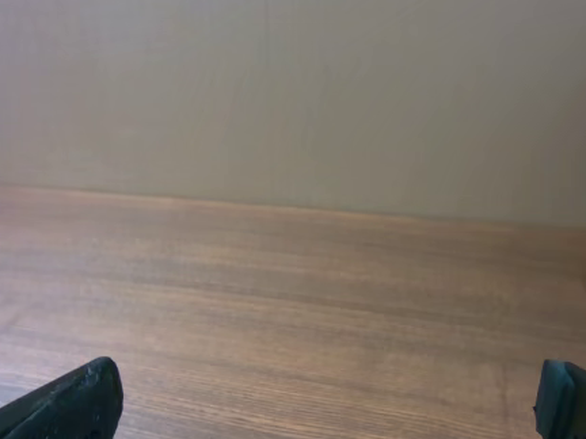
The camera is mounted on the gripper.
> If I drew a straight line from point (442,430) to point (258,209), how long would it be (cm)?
42.6 centimeters
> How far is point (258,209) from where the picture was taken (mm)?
It's roughly 659 millimeters from the lens.
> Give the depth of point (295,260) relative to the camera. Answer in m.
0.516 meters from the camera.
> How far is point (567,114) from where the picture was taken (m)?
Point (567,114) sits about 0.508 meters away.
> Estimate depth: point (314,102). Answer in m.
Close to 0.593 meters.
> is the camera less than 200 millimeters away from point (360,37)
No
